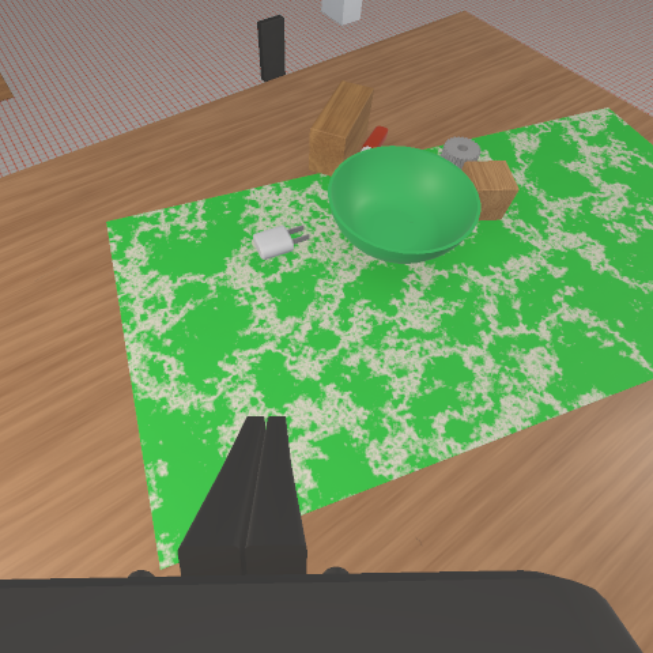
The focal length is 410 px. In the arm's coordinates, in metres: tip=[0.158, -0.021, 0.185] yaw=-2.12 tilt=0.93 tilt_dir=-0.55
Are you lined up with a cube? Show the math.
Cube: at (491, 187)
Spot straight below the gripper: (281, 498)
Offset right in the picture ≈ 0.195 m
Offset up in the picture ≈ 0.264 m
Picture right, in the arm's axes = (cos(yaw), sin(yaw)) = (cos(-2.12), sin(-2.12)) = (-0.522, -0.853)
Picture up, in the arm's axes = (-sin(yaw), cos(yaw)) = (0.853, -0.522)
Move = offset right · picture right + offset up · picture up = 0.195 · (-0.522, -0.853) + 0.264 · (0.853, -0.522) = (0.123, -0.304) m
Target = tip + move = (0.158, -0.021) + (0.123, -0.304) = (0.281, -0.325) m
Distance to move = √(0.123² + (-0.304)²) = 0.328 m
Lined up (within 0.02 m)? 0.328 ≥ 0.02, so no
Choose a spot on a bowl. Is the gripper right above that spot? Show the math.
Bowl: at (403, 203)
Spot straight below the gripper: (281, 498)
Offset right in the picture ≈ 0.122 m
Offset up in the picture ≈ 0.280 m
Picture right, in the arm's axes = (cos(yaw), sin(yaw)) = (cos(-2.12), sin(-2.12)) = (-0.522, -0.853)
Picture up, in the arm's axes = (-sin(yaw), cos(yaw)) = (0.853, -0.522)
Move = offset right · picture right + offset up · picture up = 0.122 · (-0.522, -0.853) + 0.280 · (0.853, -0.522) = (0.175, -0.250) m
Target = tip + move = (0.158, -0.021) + (0.175, -0.250) = (0.333, -0.271) m
Distance to move = √(0.175² + (-0.250)²) = 0.305 m
Lined up (within 0.02 m)? 0.305 ≥ 0.02, so no
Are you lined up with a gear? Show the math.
Gear: at (460, 151)
Spot straight below the gripper: (281, 498)
Offset right in the picture ≈ 0.189 m
Offset up in the picture ≈ 0.343 m
Picture right, in the arm's axes = (cos(yaw), sin(yaw)) = (cos(-2.12), sin(-2.12)) = (-0.522, -0.853)
Picture up, in the arm's axes = (-sin(yaw), cos(yaw)) = (0.853, -0.522)
Move = offset right · picture right + offset up · picture up = 0.189 · (-0.522, -0.853) + 0.343 · (0.853, -0.522) = (0.194, -0.340) m
Target = tip + move = (0.158, -0.021) + (0.194, -0.340) = (0.352, -0.361) m
Distance to move = √(0.194² + (-0.340)²) = 0.391 m
Lined up (within 0.02 m)? 0.391 ≥ 0.02, so no
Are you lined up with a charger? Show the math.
Charger: at (276, 241)
Spot straight below the gripper: (281, 498)
Offset right in the picture ≈ -0.007 m
Offset up in the picture ≈ 0.220 m
Picture right, in the arm's axes = (cos(yaw), sin(yaw)) = (cos(-2.12), sin(-2.12)) = (-0.522, -0.853)
Picture up, in the arm's axes = (-sin(yaw), cos(yaw)) = (0.853, -0.522)
Move = offset right · picture right + offset up · picture up = -0.007 · (-0.522, -0.853) + 0.220 · (0.853, -0.522) = (0.191, -0.109) m
Target = tip + move = (0.158, -0.021) + (0.191, -0.109) = (0.349, -0.130) m
Distance to move = √(0.191² + (-0.109)²) = 0.220 m
Lined up (within 0.02 m)? 0.220 ≥ 0.02, so no
